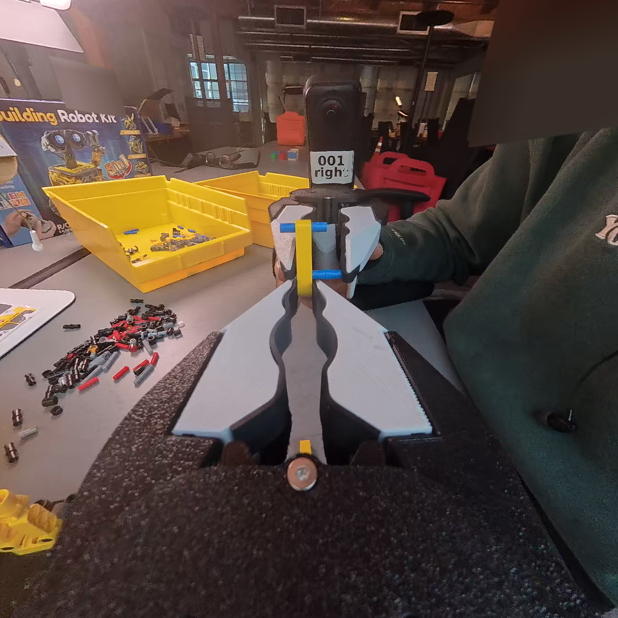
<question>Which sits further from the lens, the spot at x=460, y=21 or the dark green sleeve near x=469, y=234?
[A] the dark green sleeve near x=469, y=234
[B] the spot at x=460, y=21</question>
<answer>[B] the spot at x=460, y=21</answer>
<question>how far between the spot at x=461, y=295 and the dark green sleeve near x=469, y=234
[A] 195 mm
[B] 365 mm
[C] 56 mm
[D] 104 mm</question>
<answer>[D] 104 mm</answer>
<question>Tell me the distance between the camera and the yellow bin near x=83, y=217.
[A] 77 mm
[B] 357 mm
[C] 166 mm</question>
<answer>[B] 357 mm</answer>
